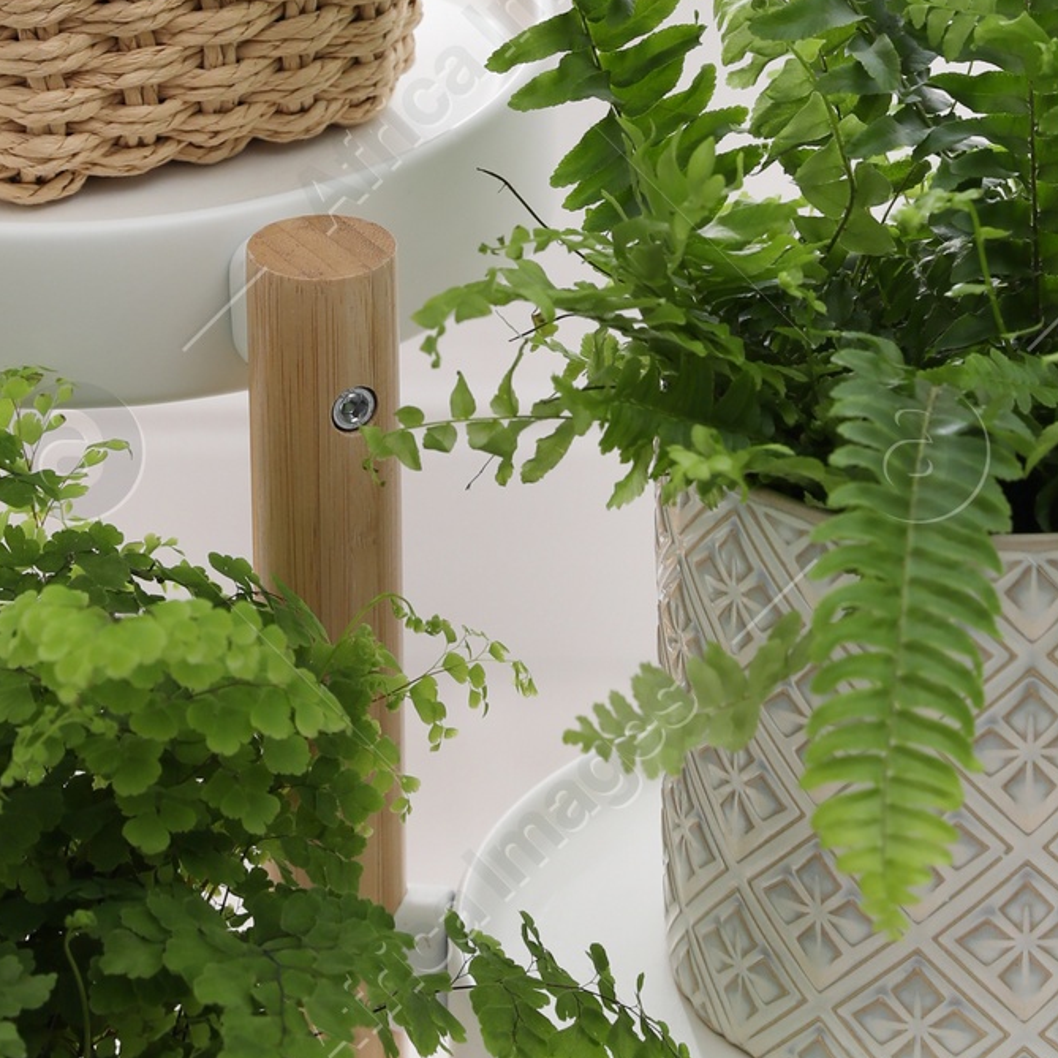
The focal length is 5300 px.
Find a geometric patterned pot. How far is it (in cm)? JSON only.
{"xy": [1050, 851], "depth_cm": 100.5}
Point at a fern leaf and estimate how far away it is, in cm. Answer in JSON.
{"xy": [899, 623], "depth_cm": 93.6}
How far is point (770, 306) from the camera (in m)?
1.04
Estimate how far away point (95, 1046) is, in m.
1.03
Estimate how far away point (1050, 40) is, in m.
1.02
